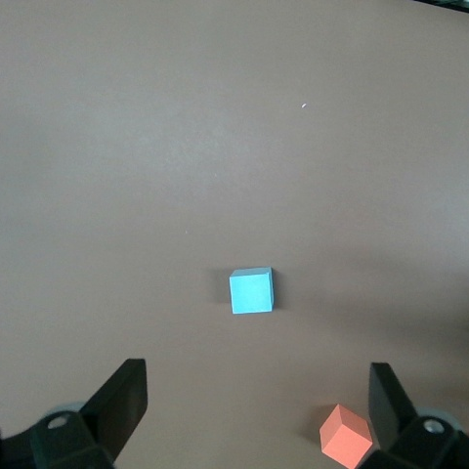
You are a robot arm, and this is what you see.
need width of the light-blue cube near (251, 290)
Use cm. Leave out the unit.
6.9
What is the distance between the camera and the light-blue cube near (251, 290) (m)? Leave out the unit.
0.584
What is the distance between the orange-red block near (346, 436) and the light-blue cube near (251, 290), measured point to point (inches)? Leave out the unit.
11.0
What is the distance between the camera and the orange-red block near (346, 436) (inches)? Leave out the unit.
23.6
